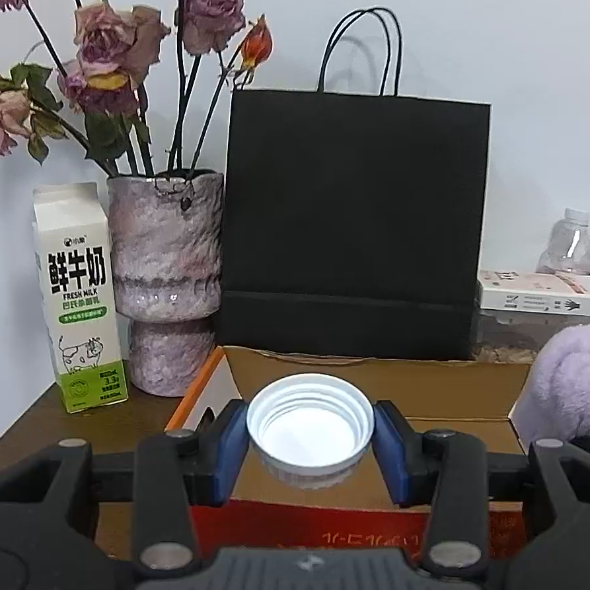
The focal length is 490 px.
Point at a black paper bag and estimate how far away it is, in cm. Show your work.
Position in the image: (353, 207)
Edge pixels: (227, 171), (483, 191)
Span in pixels = sqrt((483 - 227)**2 + (191 - 171)**2) = 257 px
True span ~ 24.7 cm
Depth = focal length * true span / span in pixels = 490 * 24.7 / 257 = 47.1 cm
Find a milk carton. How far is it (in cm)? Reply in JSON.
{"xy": [70, 224], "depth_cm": 43.2}
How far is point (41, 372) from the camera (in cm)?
65.0
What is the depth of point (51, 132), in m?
0.41
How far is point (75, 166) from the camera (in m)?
0.57
